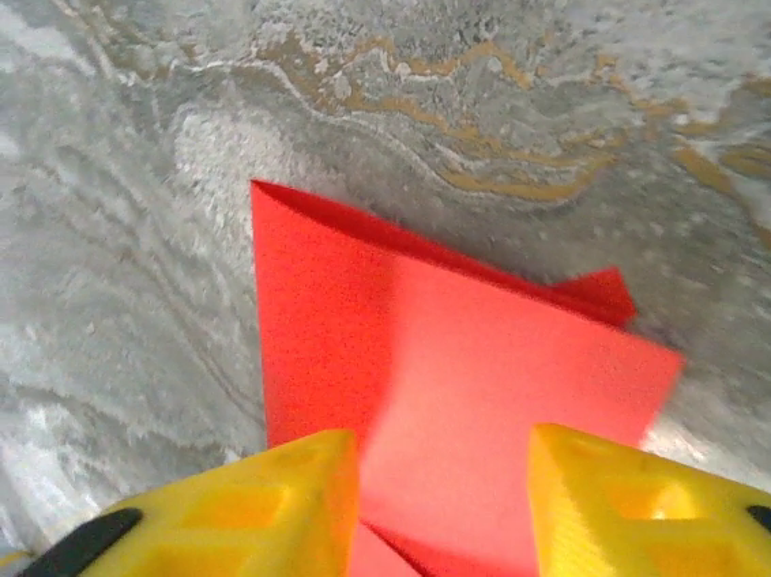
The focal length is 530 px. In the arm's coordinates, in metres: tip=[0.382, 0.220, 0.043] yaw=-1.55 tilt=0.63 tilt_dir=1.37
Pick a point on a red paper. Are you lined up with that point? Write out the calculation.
Red paper: at (398, 339)
Spot straight below the gripper: (510, 388)
Gap right in the picture ~ -0.027 m
Gap up in the picture ~ 0.006 m
Picture right, in the arm's axes = (cos(yaw), sin(yaw)) = (cos(-1.55), sin(-1.55)) = (0.021, -1.000)
Picture up, in the arm's axes = (-sin(yaw), cos(yaw)) = (1.000, 0.021)
Move = gap right * picture right + gap up * picture up = -0.027 * (0.021, -1.000) + 0.006 * (1.000, 0.021) = (0.005, 0.027) m
New position = tip + move = (0.382, 0.220) + (0.005, 0.027) = (0.387, 0.247) m
Distance to move = sqrt(0.005**2 + 0.027**2) = 0.027 m
Lined up (within 0.02 m)? 0.027 >= 0.02, so no
